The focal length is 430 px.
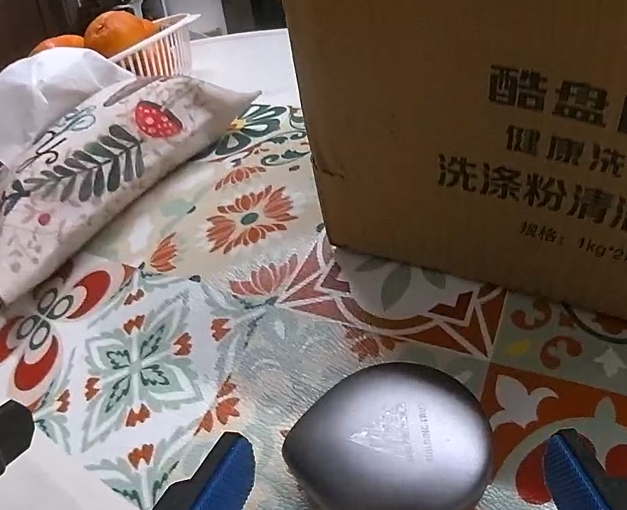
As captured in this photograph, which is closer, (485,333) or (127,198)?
(485,333)

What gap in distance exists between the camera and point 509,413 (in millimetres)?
125

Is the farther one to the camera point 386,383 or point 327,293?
point 327,293

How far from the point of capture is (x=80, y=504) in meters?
0.131

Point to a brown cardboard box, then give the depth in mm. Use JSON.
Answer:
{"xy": [601, 132], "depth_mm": 97}

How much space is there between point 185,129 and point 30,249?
129mm

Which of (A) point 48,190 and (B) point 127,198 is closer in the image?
(A) point 48,190

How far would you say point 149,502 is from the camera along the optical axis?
128 millimetres

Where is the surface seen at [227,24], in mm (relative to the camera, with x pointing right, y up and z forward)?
(-388, 942, 1565)

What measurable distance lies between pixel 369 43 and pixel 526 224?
79mm

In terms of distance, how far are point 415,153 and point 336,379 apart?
83 mm

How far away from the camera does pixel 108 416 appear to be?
0.159 meters

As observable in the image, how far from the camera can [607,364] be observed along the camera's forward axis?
0.128 m

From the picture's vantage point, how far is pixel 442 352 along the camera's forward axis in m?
0.149

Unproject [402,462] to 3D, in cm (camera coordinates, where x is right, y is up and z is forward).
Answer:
(2.1, -5.2, 9.8)

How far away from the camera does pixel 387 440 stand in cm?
10.3

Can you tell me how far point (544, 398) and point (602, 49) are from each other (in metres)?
0.113

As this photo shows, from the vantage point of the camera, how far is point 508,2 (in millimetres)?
88
